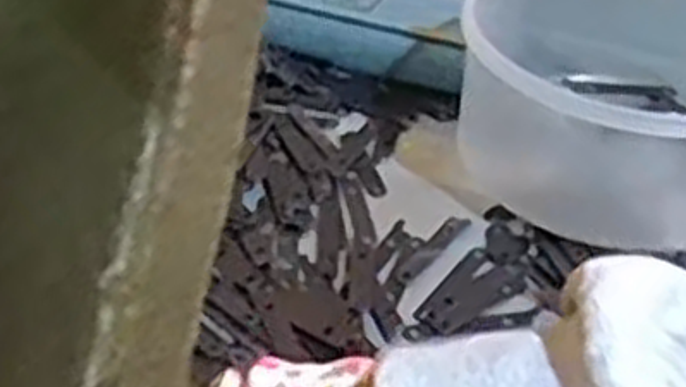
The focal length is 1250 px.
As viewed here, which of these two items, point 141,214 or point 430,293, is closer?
point 141,214

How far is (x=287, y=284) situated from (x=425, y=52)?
171mm

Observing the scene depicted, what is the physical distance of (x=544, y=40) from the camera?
638 mm

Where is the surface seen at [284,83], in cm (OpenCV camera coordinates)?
(-2.8, -5.3, 60.6)

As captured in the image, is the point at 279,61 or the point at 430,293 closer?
the point at 430,293

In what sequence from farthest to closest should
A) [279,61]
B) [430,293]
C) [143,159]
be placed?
[279,61]
[430,293]
[143,159]

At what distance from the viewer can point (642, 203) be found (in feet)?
1.708

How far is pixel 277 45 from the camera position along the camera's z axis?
24.43 inches

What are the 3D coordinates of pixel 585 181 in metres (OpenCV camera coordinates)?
(0.104, -0.005, 0.529)

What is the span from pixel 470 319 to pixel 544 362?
0.608 ft

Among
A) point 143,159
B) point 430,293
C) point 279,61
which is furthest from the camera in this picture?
point 279,61

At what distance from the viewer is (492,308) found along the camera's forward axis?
0.479 metres

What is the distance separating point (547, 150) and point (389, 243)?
8.4 centimetres

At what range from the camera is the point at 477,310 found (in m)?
0.478

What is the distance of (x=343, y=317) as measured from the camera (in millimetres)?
464

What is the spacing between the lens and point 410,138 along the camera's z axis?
1.903 ft

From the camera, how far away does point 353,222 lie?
0.528 metres

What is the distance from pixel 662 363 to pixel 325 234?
245 millimetres

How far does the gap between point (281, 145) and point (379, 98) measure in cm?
6.9

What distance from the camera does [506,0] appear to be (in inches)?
24.61

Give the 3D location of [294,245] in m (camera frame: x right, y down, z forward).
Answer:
(-0.019, 0.021, 0.509)

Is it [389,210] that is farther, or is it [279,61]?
[279,61]

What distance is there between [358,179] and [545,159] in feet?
0.271
